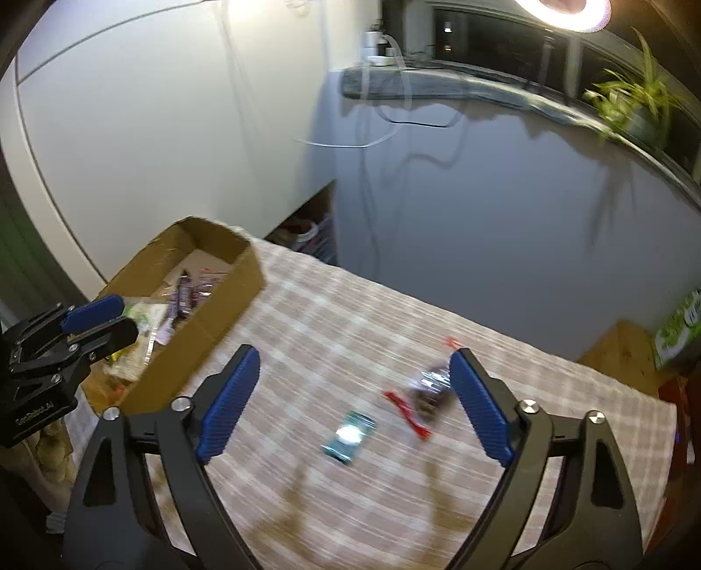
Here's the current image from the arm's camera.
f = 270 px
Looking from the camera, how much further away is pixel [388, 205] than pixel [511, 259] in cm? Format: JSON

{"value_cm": 11.2}

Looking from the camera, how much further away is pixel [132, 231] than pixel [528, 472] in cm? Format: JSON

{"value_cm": 26.1}

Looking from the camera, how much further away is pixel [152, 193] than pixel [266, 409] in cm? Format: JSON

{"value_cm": 9.5}

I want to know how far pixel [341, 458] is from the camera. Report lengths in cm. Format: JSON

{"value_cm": 18.4}

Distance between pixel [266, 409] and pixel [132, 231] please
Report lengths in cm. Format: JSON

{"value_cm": 32.7}

